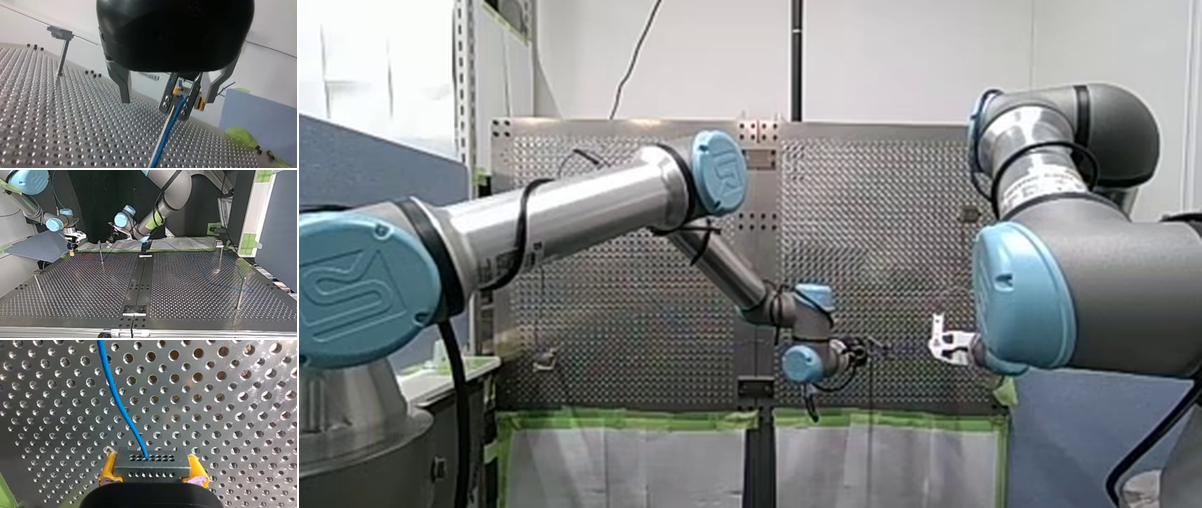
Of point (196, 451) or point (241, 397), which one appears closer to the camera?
point (241, 397)

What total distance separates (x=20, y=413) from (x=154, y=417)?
14.7 cm

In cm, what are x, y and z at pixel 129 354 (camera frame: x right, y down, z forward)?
(-1.8, -6.7, 18.7)

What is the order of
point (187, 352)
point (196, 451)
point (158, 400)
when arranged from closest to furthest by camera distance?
point (187, 352), point (158, 400), point (196, 451)

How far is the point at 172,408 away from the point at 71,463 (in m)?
0.14

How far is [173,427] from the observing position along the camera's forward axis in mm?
216

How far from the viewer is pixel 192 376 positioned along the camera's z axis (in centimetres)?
18.7

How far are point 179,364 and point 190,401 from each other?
36mm

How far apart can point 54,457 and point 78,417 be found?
0.07 m

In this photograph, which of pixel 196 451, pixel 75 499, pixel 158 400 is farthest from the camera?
pixel 75 499

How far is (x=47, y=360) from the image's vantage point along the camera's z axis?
0.20 metres

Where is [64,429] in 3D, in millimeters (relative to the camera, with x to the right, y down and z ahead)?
(-94, -1, 234)

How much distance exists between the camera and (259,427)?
20.4cm

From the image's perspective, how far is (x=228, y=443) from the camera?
0.22 metres

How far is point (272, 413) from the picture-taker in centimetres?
19.4

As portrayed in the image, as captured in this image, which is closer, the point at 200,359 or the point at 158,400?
the point at 200,359

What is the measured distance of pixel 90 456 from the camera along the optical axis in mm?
249

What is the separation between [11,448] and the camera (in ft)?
0.85

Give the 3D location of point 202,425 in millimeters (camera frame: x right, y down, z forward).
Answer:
(54, -4, 212)

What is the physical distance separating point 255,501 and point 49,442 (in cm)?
25.3

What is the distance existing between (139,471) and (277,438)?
16.3 cm

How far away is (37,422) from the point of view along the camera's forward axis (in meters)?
0.23

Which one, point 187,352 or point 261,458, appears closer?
point 187,352
